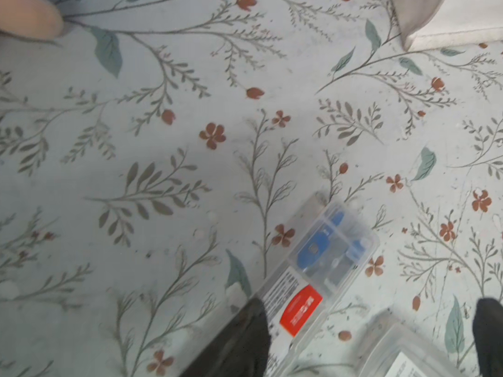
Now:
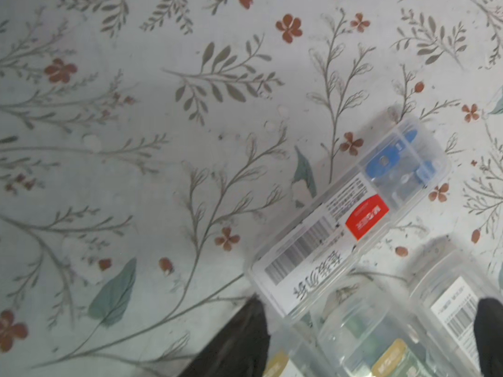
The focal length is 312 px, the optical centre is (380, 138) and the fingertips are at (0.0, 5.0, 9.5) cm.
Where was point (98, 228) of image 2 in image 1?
out of view
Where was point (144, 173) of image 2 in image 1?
[66, 310]
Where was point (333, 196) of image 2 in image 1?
[265, 296]
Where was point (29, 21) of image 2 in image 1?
out of view
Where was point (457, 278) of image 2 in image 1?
[399, 354]
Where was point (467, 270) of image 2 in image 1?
[408, 343]
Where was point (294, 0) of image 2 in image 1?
[215, 109]
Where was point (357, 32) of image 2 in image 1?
[279, 127]
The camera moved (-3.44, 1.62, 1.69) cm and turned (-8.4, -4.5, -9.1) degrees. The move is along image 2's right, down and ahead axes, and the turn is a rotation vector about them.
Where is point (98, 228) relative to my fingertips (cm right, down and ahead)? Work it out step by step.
In image 1: out of view, so can't triangulate
Estimated depth ≈ 16.5 cm
Right of the camera ≈ -14.9 cm
Down from the camera ≈ 4.5 cm
From the fingertips = (right, down, depth) - fingertips = (-14.9, 4.5, 16.5) - (0.0, 5.0, 9.5) = (-14.9, -0.5, 7.0) cm
Between the fingers? no
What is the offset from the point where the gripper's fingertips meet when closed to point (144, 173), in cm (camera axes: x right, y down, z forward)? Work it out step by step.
In image 1: (66, 310)
Lens distortion: small
With the camera's turn undone = (66, 310) rotated by (8.4, 4.5, 9.1) degrees = (110, 203)
Shift in x = 110 - 144 = -34 px
Pixels from centre = 110 - 380 = -270 px
Depth = (focal length × move right - pixels from centre × move ahead) / shift = (312 × (-3.44) - (-270) × 1.69) / (-34) = (-1073.28 - (-456.3)) / (-34) = -616.98 / (-34) = 18.1 cm
Right of the camera ≈ -13.6 cm
Down from the camera ≈ 1.9 cm
From the fingertips = (right, down, depth) - fingertips = (-13.6, 1.9, 18.1) - (0.0, 5.0, 9.5) = (-13.6, -3.1, 8.6) cm
Between the fingers? no
